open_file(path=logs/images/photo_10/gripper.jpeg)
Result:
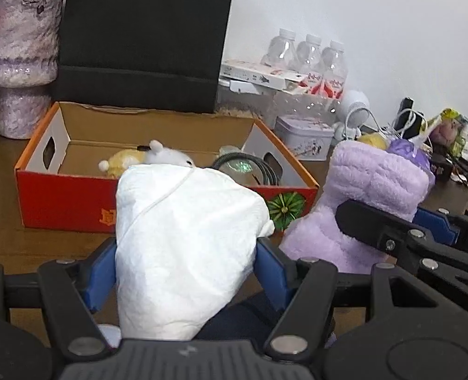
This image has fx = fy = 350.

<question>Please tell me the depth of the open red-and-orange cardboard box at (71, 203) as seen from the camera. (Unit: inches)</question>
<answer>12.4</answer>
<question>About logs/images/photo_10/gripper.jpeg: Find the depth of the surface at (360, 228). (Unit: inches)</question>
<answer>6.5</answer>
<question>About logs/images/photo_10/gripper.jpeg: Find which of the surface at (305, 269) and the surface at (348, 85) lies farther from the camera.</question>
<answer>surface at (348, 85)</answer>
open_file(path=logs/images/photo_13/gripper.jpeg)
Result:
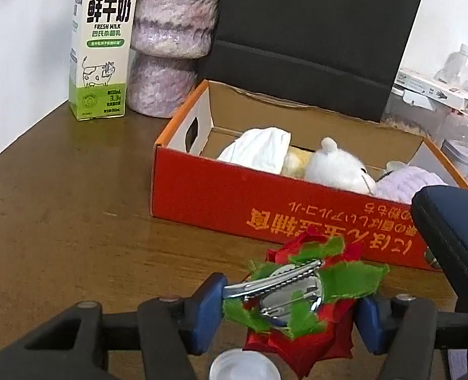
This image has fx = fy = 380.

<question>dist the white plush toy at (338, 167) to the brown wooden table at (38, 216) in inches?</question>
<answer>10.4</answer>
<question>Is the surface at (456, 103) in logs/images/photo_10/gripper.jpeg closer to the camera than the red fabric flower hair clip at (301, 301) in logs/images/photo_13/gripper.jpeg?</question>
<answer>no</answer>
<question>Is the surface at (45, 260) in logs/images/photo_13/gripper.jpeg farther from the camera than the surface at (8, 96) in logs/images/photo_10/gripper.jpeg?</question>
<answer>no</answer>
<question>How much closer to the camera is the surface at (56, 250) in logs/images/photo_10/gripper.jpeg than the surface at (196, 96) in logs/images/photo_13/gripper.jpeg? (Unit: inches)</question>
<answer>4.8</answer>
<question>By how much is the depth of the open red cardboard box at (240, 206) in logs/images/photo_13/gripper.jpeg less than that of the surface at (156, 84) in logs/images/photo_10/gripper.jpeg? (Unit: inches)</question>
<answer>7.6</answer>
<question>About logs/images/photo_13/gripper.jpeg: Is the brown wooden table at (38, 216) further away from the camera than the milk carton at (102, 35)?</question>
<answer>no</answer>
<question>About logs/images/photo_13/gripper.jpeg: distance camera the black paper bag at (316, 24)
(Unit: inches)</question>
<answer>17.8</answer>
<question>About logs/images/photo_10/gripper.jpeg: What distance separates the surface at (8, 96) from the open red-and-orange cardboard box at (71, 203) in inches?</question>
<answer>10.9</answer>
